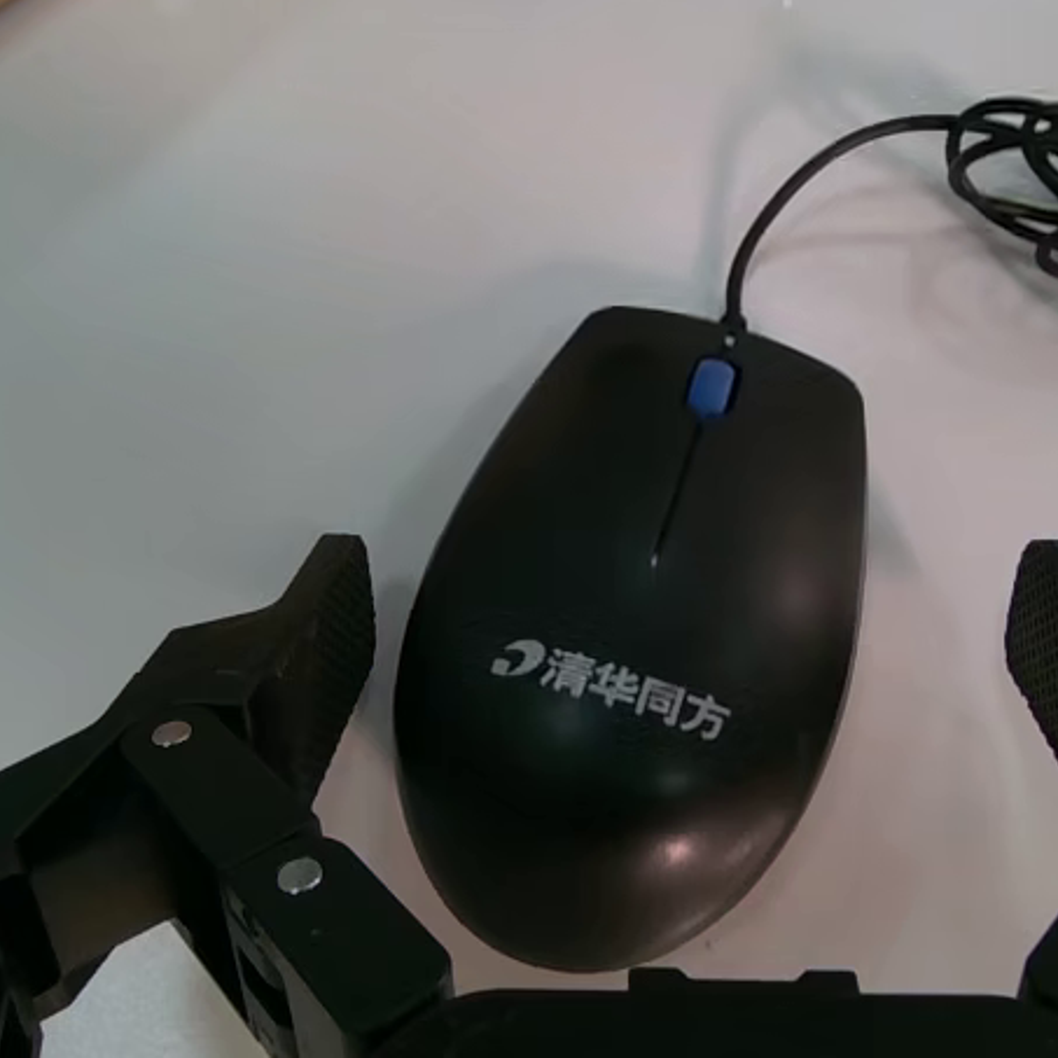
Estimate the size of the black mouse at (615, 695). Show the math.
Physical size ~ 10.2 cm
Endpoints: (531, 963), (729, 335)
Apparent size = sqrt((729 - 531)**2 + (963 - 335)**2) = 658 px
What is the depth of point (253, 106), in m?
0.234
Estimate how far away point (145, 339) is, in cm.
19.6
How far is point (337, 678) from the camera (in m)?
0.136
